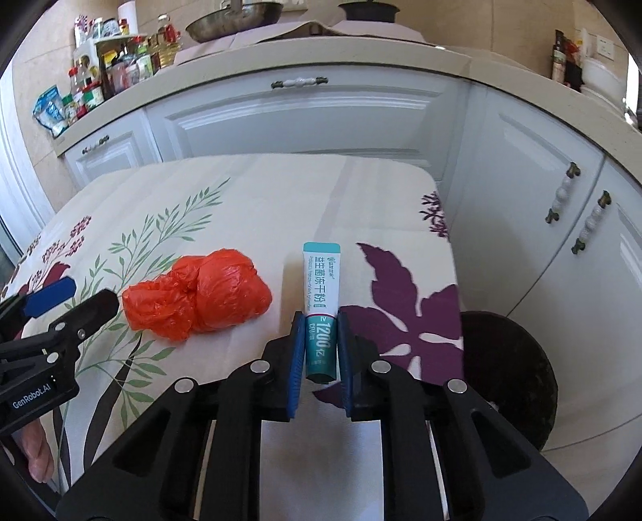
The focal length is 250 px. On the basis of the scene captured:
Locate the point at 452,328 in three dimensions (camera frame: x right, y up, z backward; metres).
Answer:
(0.082, -0.044, -0.136)

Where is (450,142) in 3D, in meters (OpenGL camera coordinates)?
(0.345, 0.314, -0.550)

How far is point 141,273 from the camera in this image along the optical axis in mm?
181

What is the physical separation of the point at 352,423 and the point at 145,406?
0.126m

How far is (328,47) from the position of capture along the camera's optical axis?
36.4 centimetres

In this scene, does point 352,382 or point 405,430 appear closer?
point 405,430

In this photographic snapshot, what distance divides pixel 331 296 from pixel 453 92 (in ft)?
2.018

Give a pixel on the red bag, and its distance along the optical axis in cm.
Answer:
[197, 299], 12.2 cm

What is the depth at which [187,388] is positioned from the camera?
0.061 meters

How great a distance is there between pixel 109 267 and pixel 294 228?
0.203m

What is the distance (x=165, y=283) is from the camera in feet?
0.399

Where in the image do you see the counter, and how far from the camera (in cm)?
[281,192], 24.9 cm

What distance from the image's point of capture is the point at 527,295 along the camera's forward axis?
0.371 m

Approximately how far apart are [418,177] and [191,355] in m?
0.282

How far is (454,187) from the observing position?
63.5 cm

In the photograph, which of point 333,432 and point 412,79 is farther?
point 412,79

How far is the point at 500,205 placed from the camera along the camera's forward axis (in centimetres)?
43.8

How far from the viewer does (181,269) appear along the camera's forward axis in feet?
0.408

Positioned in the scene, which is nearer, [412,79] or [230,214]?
[230,214]
